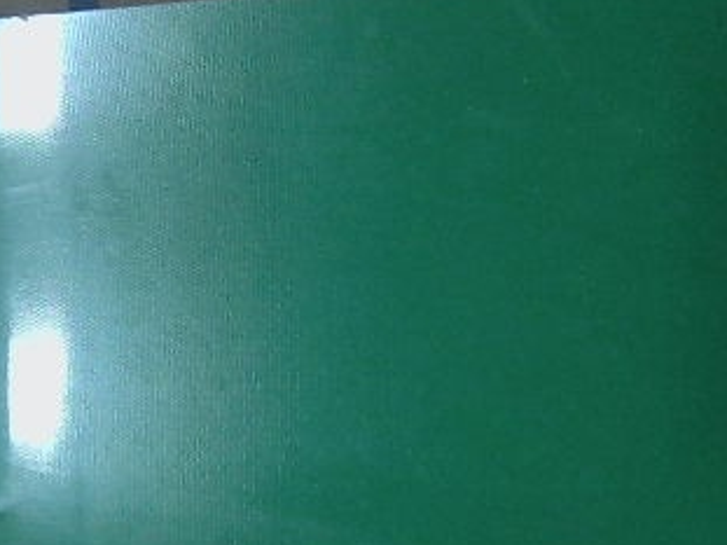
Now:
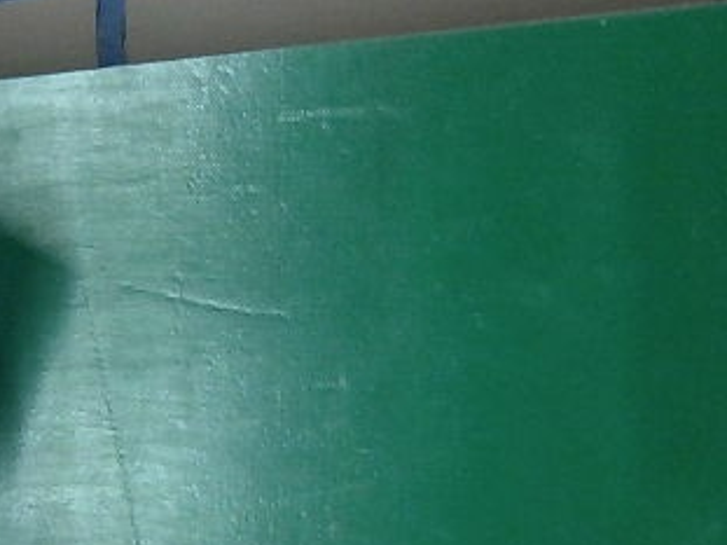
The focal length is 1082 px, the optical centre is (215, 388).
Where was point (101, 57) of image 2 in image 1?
[72, 1]
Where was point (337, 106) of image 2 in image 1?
[300, 50]
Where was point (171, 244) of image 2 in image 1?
[142, 179]
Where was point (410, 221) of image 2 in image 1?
[366, 159]
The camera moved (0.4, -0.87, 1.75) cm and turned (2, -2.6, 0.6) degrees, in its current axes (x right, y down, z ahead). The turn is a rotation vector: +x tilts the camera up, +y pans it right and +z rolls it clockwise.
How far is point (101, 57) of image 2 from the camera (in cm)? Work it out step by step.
Same point in image 1: (72, 1)
Lens distortion: small
Without the rotation = (72, 1) rotated by (-2, 2.6, -0.6) degrees = (119, 46)
Shift in x = 119 − 101 = 18 px
Pixels from centre = 119 − 215 = -96 px
Depth = (focal length × move right − pixels from centre × move ahead) / shift = (1082 × 0.4 − (-96) × 1.75) / 18 = (432.8 − (-168)) / 18 = 600.8 / 18 = 33.4 cm
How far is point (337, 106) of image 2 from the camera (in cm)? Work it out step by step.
Same point in image 1: (300, 50)
Lens distortion: small
Without the rotation = (300, 50) rotated by (-2, 2.6, -0.6) degrees = (345, 88)
Shift in y = 88 − 106 = -18 px
Pixels from centre = 88 − 388 = -300 px
Depth = (focal length × move down − pixels from centre × move ahead) / shift = (1082 × (-0.87) − (-300) × 1.75) / (-18) = (-941.34 − (-525)) / (-18) = -416.34 / (-18) = 23.1 cm
